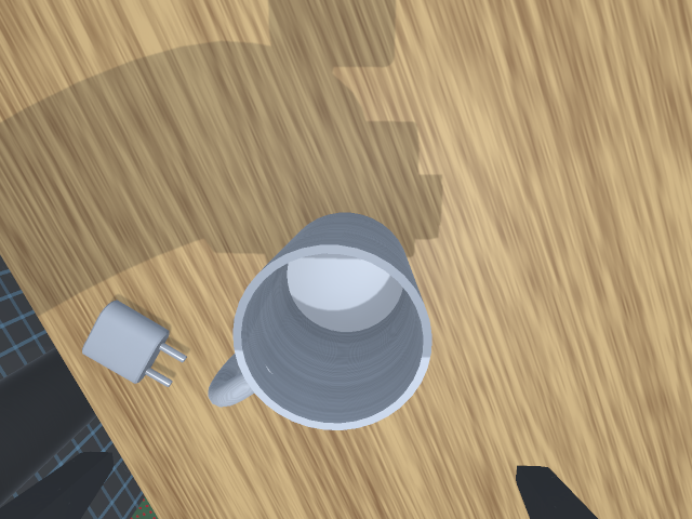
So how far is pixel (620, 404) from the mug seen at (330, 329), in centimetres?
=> About 17.3 cm.
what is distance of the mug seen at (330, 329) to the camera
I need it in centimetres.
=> About 23.6 cm.
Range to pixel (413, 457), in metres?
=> About 0.257 m.
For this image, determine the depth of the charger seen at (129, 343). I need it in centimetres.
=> About 23.2 cm.
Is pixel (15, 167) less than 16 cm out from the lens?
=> No.
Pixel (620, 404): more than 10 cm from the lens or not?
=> Yes.
